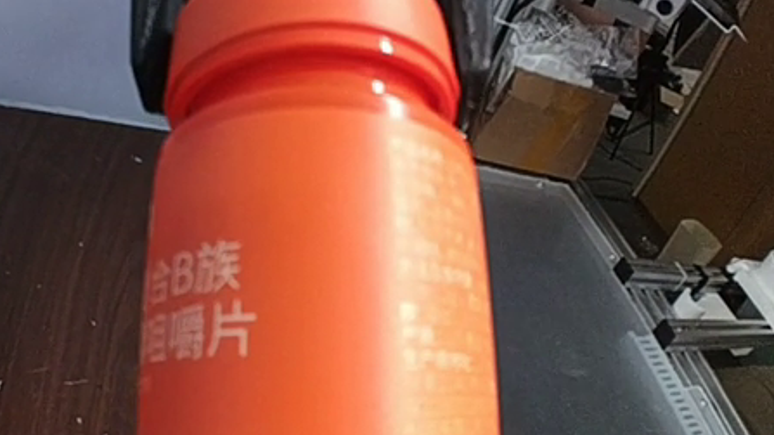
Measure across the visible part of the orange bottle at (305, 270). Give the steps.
Actual size: about 4.4 cm
Opposite edges: (148, 270), (485, 270)
Size in pixels = 485 - 148 = 337 px
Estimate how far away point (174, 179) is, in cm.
7.6
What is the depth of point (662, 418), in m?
0.509
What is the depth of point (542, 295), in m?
0.623
